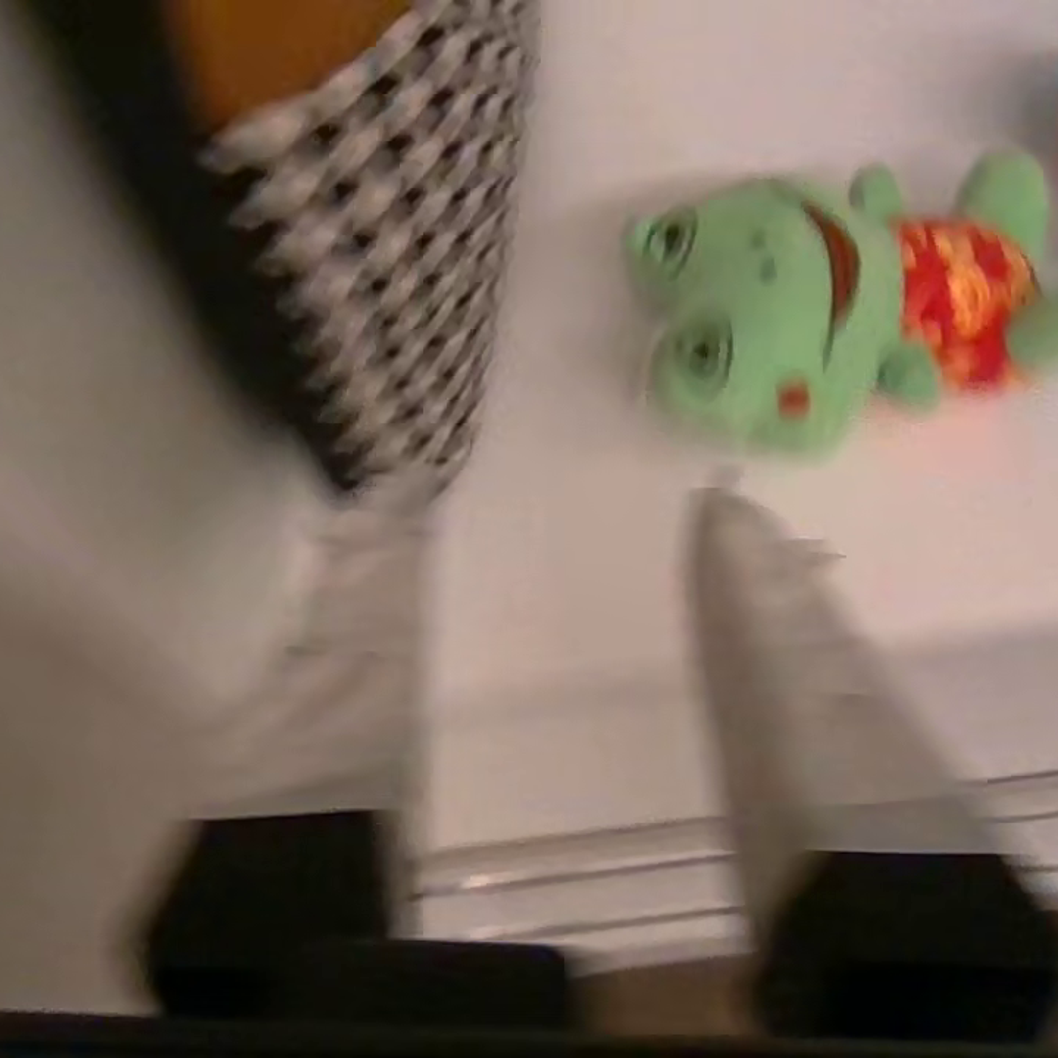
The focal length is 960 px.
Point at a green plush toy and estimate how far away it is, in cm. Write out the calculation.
Position in the image: (839, 299)
Endpoints: (826, 190), (904, 405)
Size in the image = √((904 − 826)² + (405 − 190)²) = 229 px
True size ≈ 8.9 cm
Depth = focal length × true size / size in the image = 960 × 8.9 / 229 = 37.3 cm
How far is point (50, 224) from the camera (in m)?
0.237
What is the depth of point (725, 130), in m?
0.484
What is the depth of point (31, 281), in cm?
23.0
